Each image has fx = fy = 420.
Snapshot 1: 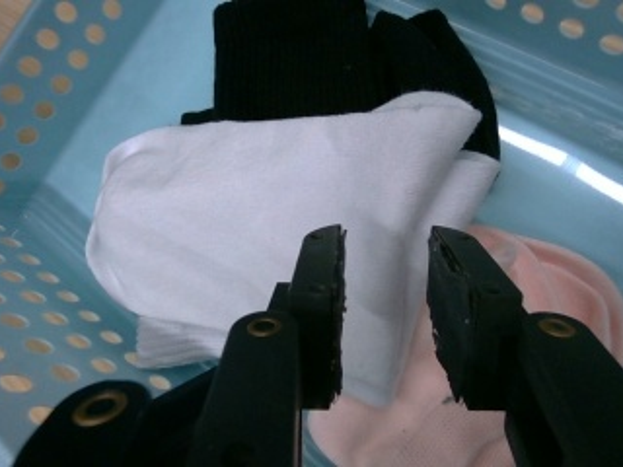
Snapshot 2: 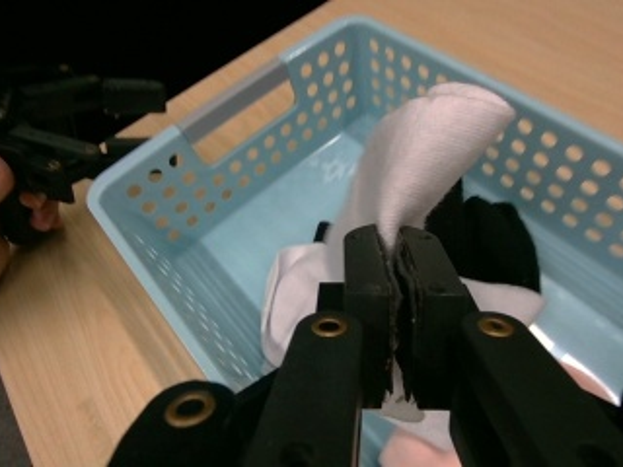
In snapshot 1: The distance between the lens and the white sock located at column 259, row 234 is 5.7 in.
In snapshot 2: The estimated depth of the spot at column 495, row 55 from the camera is 14.1 in.
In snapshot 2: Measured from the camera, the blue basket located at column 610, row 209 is 8.3 in away.
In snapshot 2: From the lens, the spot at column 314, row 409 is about 2.1 in away.
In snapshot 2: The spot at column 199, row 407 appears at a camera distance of 2.4 in.
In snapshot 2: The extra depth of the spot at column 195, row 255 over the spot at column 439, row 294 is 9.1 in.
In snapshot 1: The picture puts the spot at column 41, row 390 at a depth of 5.3 in.
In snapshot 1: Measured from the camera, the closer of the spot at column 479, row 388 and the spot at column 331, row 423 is the spot at column 479, row 388.
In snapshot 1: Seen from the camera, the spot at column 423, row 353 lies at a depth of 5.6 in.
